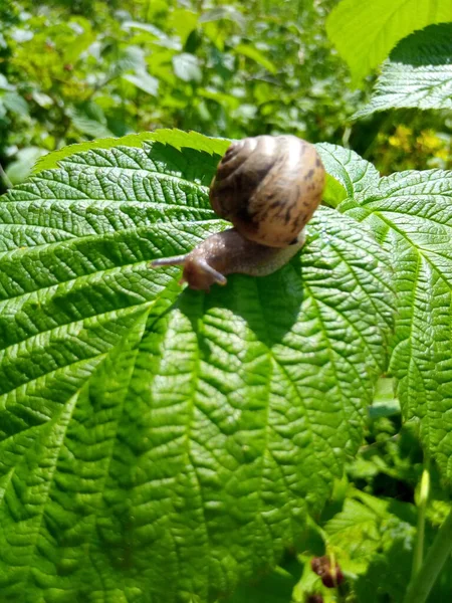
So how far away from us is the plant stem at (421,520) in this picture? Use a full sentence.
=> The estimated depth of the plant stem at (421,520) from the camera is 20.8 cm.
